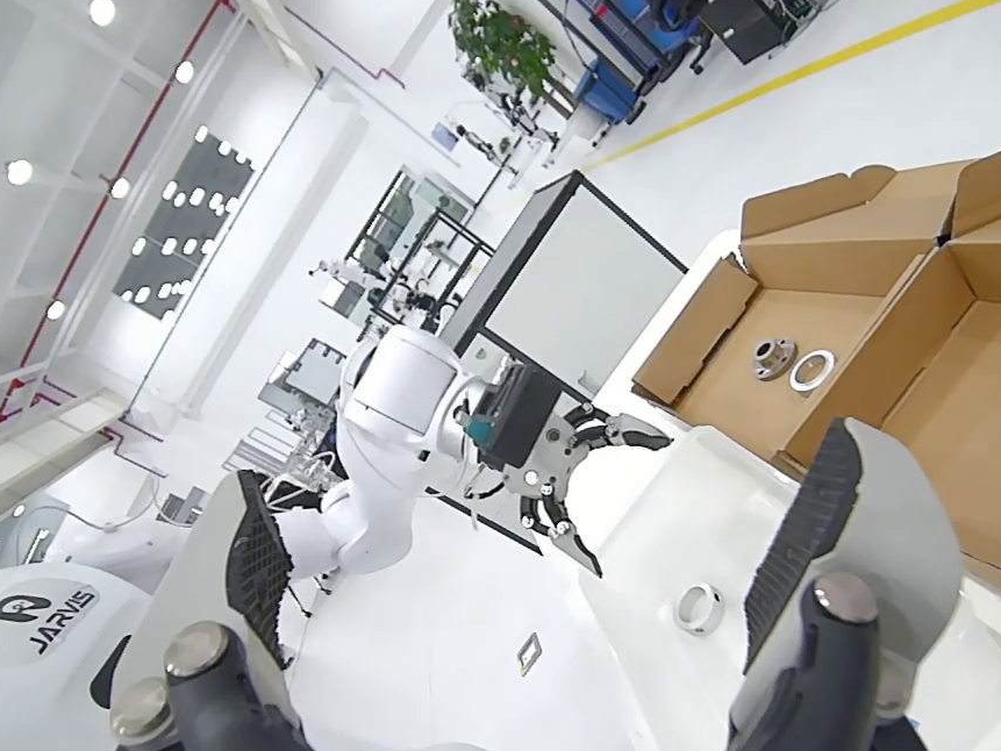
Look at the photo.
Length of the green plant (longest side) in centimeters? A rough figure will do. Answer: Approximately 92 cm.
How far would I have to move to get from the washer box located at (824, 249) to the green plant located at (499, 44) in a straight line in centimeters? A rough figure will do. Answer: Roughly 556 cm in a straight line.
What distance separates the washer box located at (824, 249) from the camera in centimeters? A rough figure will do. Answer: Roughly 58 cm.
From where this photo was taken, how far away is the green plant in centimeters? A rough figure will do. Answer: 489 cm, roughly.
